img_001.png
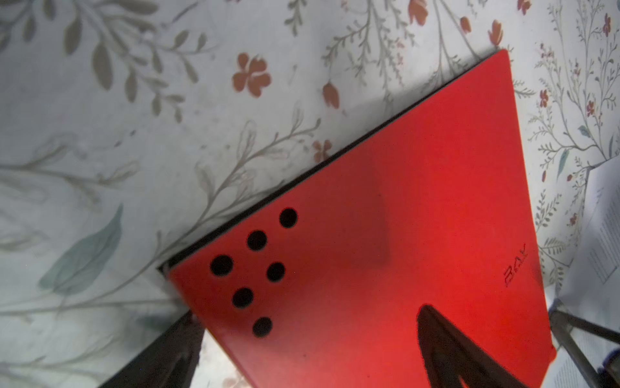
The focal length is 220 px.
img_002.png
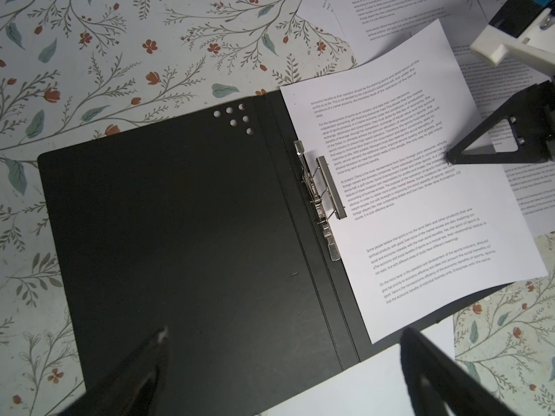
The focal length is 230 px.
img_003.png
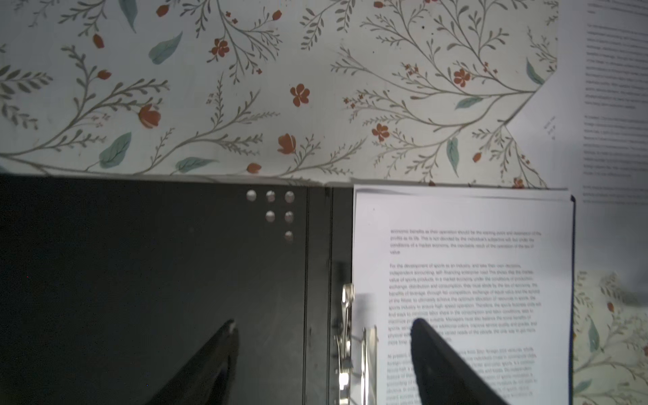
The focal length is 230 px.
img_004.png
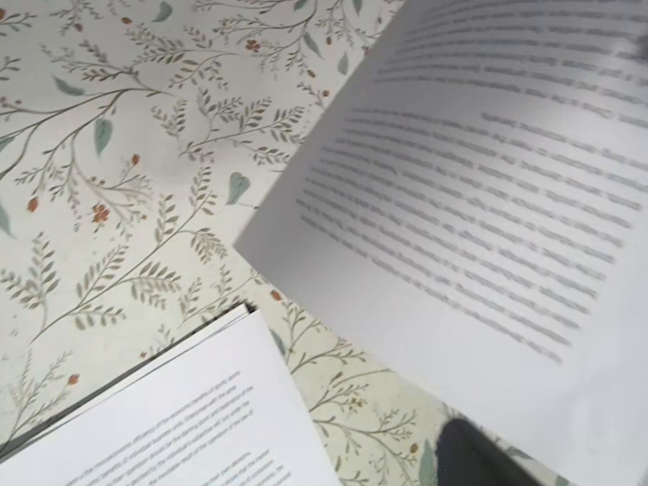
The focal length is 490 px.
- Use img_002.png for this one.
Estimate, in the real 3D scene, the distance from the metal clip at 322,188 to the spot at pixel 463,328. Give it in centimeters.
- Straight line: 22.7 centimeters.
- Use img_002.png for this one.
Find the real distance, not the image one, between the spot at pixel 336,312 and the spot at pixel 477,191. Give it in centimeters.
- approx 23.8 centimeters
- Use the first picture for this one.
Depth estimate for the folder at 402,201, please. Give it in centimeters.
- Around 12.0 centimeters.
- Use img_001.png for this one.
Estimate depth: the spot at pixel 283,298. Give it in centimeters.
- It's 9.7 centimeters away.
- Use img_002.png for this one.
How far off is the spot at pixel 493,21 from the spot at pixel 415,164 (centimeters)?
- I'd say 14.5 centimeters.
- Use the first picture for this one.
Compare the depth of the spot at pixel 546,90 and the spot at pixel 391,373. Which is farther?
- the spot at pixel 546,90
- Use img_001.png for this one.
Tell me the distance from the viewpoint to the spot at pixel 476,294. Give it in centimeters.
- Maybe 16.3 centimeters.
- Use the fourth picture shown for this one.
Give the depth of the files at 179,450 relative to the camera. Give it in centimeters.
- 32.6 centimeters.
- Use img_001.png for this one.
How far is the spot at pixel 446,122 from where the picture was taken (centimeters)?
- The depth is 13.0 centimeters.
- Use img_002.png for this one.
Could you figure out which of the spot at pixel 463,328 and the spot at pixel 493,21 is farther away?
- The spot at pixel 463,328 is deeper.
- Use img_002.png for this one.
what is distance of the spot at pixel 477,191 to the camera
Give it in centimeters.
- The depth is 29.6 centimeters.
